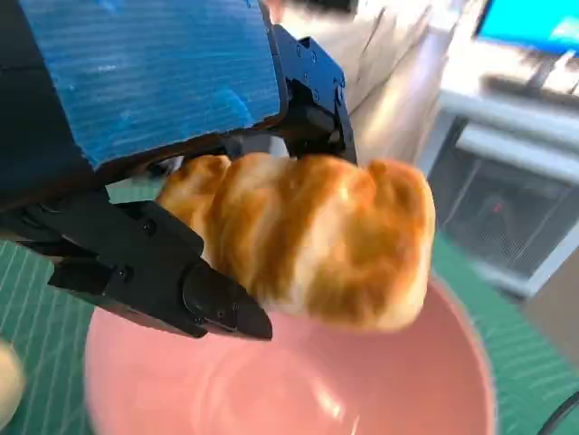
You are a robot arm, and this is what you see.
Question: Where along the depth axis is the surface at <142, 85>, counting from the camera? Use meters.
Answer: Approx. 0.057 meters

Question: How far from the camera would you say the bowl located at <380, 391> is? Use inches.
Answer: Approx. 8.7 inches

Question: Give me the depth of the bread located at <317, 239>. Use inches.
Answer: Approx. 4.3 inches

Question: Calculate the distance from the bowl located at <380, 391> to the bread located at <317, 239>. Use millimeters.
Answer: Approx. 157 millimeters

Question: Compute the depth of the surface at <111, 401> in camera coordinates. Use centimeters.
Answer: Approx. 13.9 centimeters

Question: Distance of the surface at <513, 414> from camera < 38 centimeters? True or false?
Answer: True

